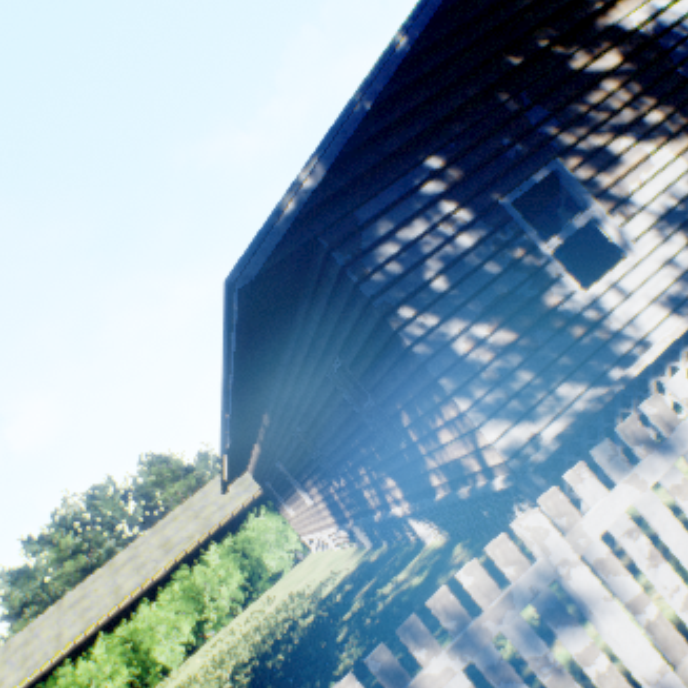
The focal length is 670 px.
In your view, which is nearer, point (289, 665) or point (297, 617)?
point (289, 665)

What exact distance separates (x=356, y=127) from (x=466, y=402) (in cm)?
324

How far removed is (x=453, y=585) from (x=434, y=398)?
270cm

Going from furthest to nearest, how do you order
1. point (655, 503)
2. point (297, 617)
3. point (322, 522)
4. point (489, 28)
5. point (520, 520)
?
1. point (322, 522)
2. point (297, 617)
3. point (489, 28)
4. point (655, 503)
5. point (520, 520)

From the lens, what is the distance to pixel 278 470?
20.1 m

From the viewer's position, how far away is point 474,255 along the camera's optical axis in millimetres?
8051

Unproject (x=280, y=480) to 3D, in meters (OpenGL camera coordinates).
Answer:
(-2.03, -4.44, -21.10)

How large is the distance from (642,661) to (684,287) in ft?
21.4

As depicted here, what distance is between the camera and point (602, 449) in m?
3.32

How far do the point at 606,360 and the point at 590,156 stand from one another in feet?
8.68

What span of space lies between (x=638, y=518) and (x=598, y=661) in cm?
362

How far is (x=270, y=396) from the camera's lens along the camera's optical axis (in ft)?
48.3

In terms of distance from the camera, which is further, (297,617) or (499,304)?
(297,617)

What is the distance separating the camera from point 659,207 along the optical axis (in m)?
8.73

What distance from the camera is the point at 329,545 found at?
2232cm

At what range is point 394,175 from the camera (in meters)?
8.19

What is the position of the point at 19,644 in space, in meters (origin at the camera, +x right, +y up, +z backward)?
(-15.30, -14.24, -30.02)

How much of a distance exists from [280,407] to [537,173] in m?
7.85

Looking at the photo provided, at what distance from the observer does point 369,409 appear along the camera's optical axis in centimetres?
1005

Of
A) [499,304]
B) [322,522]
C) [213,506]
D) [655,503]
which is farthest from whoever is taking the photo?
[213,506]

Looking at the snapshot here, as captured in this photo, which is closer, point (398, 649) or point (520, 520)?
point (520, 520)

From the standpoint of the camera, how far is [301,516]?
22.4 m

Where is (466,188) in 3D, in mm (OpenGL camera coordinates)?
(1443, 1795, -8309)
